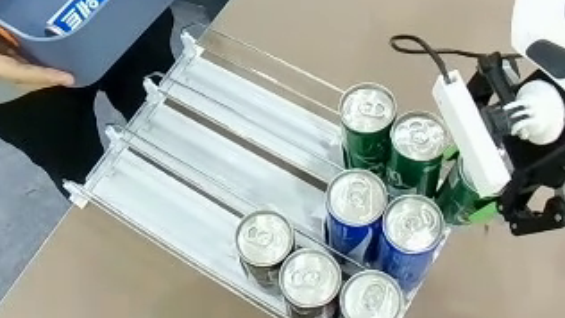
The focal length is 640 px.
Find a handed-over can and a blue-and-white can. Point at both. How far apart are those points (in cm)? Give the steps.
Handed-over can: at (412, 227), depth ≈ 50.9 cm
Blue-and-white can: at (354, 192), depth ≈ 53.2 cm
Gap in the image plane ≈ 5.3 cm
Depth gap = 53.2 - 50.9 = 2.3 cm
Straight-line distance = √(gap in the image plane² + depth gap²) = √(5.3² + 2.3²) = 5.8 cm
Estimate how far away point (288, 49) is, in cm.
76.8
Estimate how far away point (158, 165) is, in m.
0.726
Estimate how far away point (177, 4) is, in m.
1.967
